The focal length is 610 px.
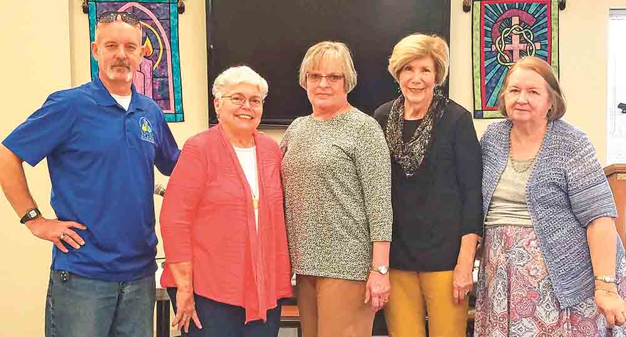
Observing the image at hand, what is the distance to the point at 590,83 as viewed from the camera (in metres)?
3.79

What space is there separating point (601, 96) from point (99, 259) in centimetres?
316

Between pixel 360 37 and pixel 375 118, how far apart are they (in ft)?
5.15

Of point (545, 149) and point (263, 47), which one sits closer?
point (545, 149)

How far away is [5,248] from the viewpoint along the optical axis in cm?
358

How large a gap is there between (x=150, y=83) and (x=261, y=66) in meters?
0.68

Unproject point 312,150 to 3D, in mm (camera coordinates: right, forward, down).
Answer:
(-3, 2088, -63)

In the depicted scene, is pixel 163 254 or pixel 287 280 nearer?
pixel 287 280

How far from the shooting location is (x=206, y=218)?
1974 millimetres

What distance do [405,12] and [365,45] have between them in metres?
0.31

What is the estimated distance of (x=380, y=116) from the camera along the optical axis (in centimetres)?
227

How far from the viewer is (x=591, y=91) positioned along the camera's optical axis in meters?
3.80

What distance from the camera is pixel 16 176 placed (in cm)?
198

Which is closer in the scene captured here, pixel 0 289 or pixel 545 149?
pixel 545 149

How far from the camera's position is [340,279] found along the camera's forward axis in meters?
2.04

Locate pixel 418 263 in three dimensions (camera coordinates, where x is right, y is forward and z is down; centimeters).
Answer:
(36, 208, 32)

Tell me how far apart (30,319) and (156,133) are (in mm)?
2058

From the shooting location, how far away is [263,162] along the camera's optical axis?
2.08m

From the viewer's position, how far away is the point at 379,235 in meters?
2.03

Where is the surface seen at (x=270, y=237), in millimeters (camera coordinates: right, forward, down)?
(-141, 2021, 228)

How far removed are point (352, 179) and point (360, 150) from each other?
0.10 m
